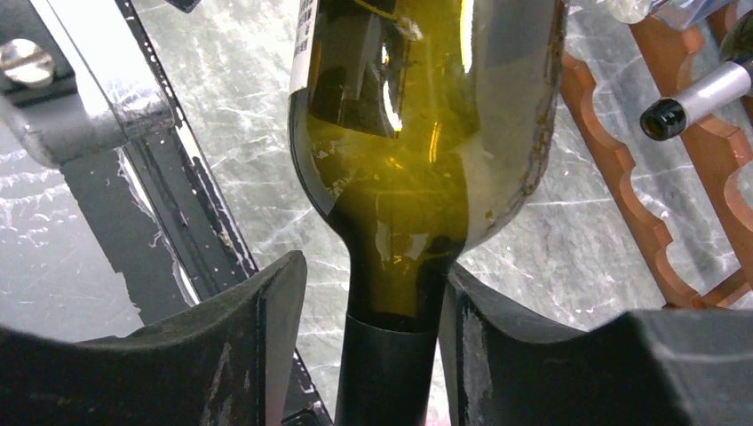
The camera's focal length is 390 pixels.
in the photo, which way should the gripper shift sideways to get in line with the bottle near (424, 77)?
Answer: right
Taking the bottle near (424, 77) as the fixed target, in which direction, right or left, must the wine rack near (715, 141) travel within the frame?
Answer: left
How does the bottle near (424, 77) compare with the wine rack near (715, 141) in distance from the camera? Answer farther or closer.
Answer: closer
